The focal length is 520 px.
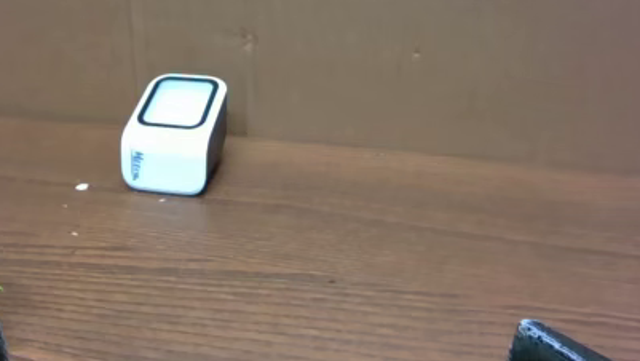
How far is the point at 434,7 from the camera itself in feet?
1.845

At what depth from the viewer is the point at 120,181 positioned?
52.8 cm

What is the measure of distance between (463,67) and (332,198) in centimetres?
21.3

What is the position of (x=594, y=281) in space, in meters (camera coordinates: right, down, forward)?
(0.212, 0.079, 0.436)

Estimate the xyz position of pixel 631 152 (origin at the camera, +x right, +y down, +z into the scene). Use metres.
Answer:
(0.337, -0.032, 0.609)

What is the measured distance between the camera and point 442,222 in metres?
0.498

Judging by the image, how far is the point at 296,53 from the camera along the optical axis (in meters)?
0.601

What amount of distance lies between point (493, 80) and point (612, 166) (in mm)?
166

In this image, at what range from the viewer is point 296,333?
1.176ft

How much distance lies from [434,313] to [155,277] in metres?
0.210

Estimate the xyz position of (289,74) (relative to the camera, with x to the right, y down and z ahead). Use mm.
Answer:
(-37, -126, 613)

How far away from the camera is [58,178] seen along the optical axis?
523mm

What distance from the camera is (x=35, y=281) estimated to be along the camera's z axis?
14.88 inches

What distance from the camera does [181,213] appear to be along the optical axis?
18.98 inches

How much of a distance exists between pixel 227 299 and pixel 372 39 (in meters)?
0.343

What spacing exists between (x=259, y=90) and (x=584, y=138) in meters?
0.370

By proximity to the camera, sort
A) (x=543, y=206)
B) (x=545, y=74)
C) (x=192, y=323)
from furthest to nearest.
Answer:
(x=545, y=74) > (x=543, y=206) > (x=192, y=323)

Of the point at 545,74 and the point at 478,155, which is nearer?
the point at 545,74

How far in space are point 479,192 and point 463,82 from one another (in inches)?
5.00

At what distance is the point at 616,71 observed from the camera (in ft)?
1.879

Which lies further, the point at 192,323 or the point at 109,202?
the point at 109,202

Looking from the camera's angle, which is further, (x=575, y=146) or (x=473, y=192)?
(x=575, y=146)

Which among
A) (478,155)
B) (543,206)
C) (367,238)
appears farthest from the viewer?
(478,155)
